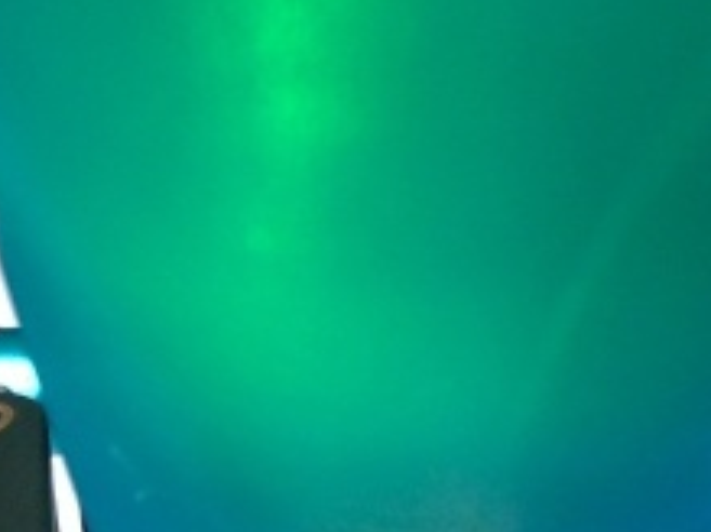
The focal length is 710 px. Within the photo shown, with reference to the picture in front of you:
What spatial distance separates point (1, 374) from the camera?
0.09m

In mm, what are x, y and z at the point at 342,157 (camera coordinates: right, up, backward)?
(-1, 6, -40)

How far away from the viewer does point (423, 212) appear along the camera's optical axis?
0.04 metres

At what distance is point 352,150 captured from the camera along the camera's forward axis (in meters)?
0.04

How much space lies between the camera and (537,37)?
0.120 ft

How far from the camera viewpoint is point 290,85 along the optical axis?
0.122 ft

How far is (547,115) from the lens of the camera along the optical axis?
1.54 inches

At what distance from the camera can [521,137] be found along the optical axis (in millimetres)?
40

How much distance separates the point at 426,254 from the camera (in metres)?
0.04

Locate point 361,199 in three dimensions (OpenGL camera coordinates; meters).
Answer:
(0.000, 0.004, -0.041)

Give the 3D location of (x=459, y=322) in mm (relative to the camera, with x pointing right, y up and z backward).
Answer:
(6, -4, -47)

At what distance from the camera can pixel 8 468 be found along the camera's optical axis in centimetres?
6.6
